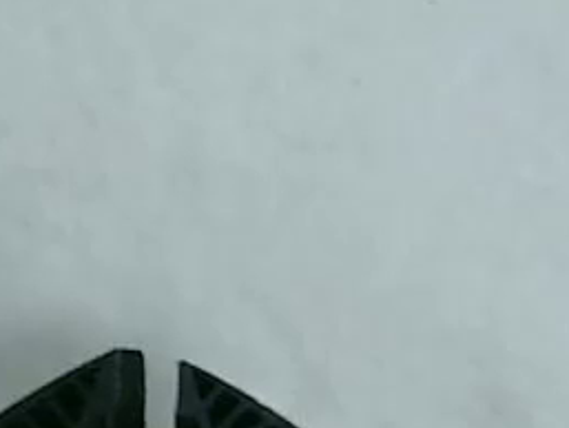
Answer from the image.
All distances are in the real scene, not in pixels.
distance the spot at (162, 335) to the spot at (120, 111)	0.04 m
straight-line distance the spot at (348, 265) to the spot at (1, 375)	0.06 m
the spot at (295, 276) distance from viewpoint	0.17 m
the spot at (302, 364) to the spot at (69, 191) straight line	0.05 m
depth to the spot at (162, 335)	0.16 m
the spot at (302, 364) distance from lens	0.16 m
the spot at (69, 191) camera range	0.16 m
